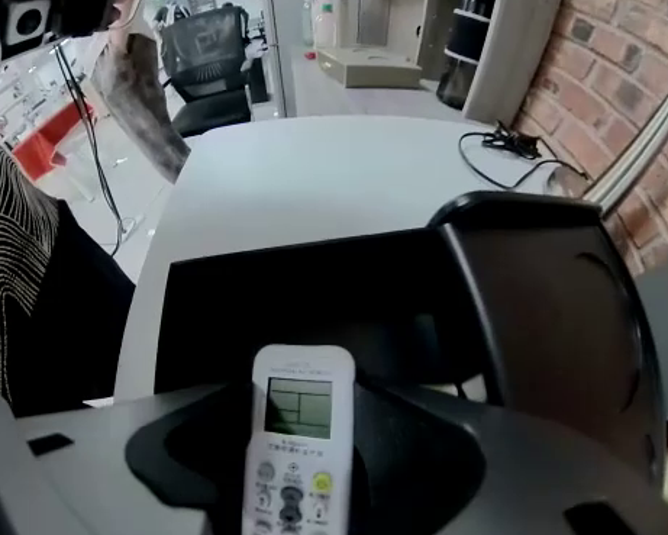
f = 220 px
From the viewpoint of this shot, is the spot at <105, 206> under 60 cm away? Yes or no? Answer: no
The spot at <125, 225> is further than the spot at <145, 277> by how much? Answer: 96.0 cm
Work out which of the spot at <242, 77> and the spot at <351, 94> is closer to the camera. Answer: the spot at <351, 94>
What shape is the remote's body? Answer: It is a long rectangle with rounded corners.
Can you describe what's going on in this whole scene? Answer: A white remote with a small screen is in the foreground, near the gripper, with a black box-like object behind it on a pale table. A black cable lies on the table near a brick-patterned wall on the right. In the background there are a black mesh office chair and some shelving, and part of a person in dark clothing shows on the left.
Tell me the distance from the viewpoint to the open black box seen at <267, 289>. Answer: 10.9 cm
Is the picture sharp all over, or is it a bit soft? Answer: A bit soft and grainy
